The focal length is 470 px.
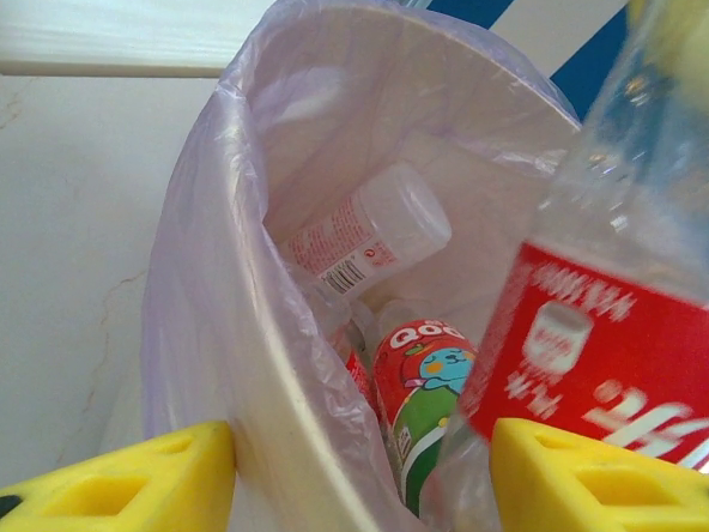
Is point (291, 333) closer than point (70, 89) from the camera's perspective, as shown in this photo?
Yes

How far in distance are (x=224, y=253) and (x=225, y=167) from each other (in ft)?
0.059

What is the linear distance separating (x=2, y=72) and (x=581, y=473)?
0.549 metres

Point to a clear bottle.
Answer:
[355,240]

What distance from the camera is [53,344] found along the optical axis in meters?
0.330

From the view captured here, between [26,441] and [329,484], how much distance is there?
31.0cm

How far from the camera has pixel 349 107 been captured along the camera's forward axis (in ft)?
0.745

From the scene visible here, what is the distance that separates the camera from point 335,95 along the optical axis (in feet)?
0.704

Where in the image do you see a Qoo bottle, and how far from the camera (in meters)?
(432, 378), 0.211 meters

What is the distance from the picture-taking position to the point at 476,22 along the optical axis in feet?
2.173

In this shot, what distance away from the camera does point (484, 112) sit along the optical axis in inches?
10.05

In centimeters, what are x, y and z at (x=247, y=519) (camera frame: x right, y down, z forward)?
(-2.1, 5.0, 9.3)

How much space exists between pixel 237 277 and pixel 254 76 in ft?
0.194

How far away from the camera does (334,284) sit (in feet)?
0.916

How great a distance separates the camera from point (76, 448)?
0.304 metres

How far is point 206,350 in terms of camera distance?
0.310 ft

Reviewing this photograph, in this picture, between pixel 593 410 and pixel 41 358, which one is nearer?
pixel 593 410

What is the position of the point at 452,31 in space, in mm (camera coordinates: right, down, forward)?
(45, -109, 218)

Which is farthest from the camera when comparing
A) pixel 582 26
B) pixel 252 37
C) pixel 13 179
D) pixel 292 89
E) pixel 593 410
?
pixel 582 26
